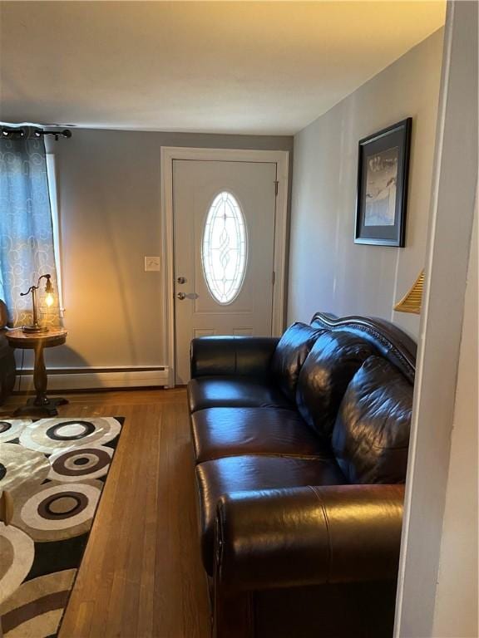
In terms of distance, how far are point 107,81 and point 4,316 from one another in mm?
2123

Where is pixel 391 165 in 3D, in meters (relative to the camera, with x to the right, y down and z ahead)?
(0.73, -0.74, 2.34)

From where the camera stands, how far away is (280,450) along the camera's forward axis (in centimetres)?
215

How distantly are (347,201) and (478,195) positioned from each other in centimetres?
246

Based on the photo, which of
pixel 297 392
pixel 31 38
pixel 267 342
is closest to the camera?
pixel 31 38

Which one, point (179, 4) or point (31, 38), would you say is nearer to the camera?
point (179, 4)

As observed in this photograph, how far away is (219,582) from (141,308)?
3189 millimetres

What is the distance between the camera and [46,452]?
121 inches

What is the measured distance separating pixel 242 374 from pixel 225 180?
185cm

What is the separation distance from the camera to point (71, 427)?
3473 mm

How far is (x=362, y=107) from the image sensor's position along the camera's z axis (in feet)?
8.80

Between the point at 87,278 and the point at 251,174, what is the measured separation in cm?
168

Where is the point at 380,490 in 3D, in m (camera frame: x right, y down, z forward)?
(0.43, 0.52, 1.47)

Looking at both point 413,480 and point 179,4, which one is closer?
point 413,480

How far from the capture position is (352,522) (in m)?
1.35

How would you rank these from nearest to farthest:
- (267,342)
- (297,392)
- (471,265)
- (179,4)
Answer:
(471,265) < (179,4) < (297,392) < (267,342)

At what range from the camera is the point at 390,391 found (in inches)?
72.7

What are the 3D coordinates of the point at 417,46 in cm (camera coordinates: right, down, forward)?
(77, -118, 211)

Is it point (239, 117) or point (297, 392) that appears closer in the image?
point (297, 392)

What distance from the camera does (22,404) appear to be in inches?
154

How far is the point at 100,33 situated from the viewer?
2.04 metres

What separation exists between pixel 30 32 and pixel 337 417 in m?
2.10

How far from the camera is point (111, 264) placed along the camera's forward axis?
165 inches
